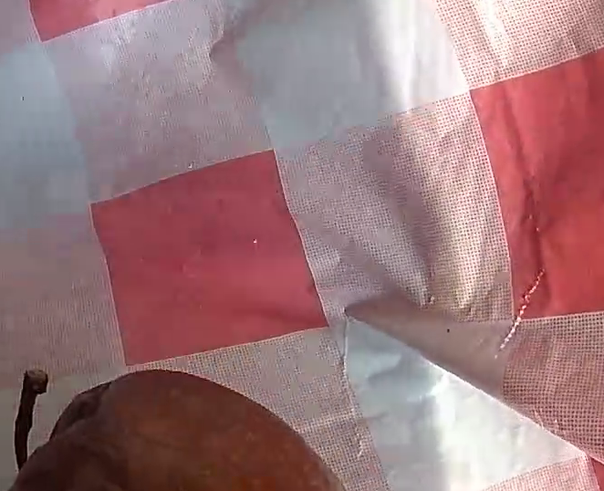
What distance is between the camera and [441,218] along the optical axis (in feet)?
0.464

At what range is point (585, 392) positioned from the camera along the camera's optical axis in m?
0.114

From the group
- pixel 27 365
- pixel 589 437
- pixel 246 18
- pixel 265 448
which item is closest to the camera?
pixel 265 448

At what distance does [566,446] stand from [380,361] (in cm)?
5.6

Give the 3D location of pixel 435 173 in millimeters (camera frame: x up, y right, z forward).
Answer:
(19, 34, 141)

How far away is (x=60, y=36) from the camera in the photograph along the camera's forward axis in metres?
0.151

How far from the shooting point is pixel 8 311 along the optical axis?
0.474 ft

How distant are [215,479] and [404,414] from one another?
8.6 centimetres

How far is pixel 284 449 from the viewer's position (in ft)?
0.254

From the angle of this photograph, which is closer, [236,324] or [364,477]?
[364,477]

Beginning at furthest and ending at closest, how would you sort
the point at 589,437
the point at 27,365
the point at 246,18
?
the point at 246,18 → the point at 27,365 → the point at 589,437

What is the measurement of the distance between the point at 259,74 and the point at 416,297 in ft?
0.245

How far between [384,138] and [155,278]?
0.075 meters

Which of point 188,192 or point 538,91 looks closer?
point 538,91

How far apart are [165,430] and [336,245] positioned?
9.1 cm

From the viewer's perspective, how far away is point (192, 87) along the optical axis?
0.161 metres

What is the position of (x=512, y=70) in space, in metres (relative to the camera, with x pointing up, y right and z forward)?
(0.043, 0.052, 0.126)

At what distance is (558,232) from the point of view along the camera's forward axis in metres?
0.121

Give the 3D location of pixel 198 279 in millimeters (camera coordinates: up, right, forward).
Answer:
(-10, -29, 159)

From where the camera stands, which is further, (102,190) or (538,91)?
(102,190)

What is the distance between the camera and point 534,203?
0.413 ft

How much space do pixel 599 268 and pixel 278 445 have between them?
0.270 feet

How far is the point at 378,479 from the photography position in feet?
0.430
